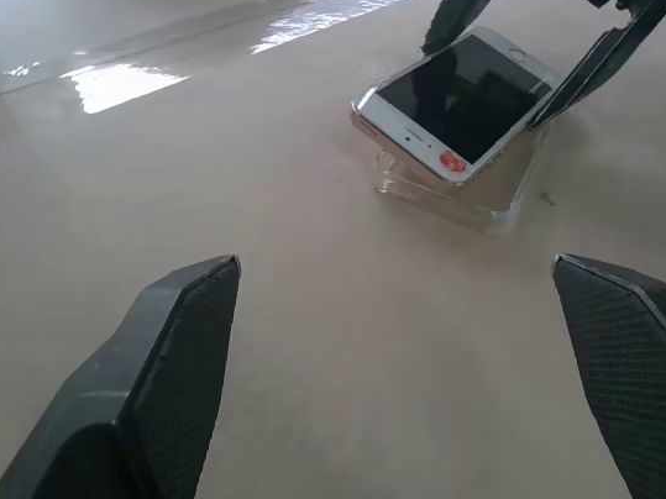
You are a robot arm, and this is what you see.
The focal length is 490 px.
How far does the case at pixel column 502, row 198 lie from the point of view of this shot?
Approximately 0.202 m
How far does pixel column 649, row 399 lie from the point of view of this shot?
Approximately 0.068 m
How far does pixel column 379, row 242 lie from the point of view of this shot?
Approximately 0.181 m
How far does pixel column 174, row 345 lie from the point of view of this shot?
Approximately 0.067 m
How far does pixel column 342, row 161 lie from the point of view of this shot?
Approximately 0.209 m
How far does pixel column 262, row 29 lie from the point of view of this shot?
Approximately 0.264 m
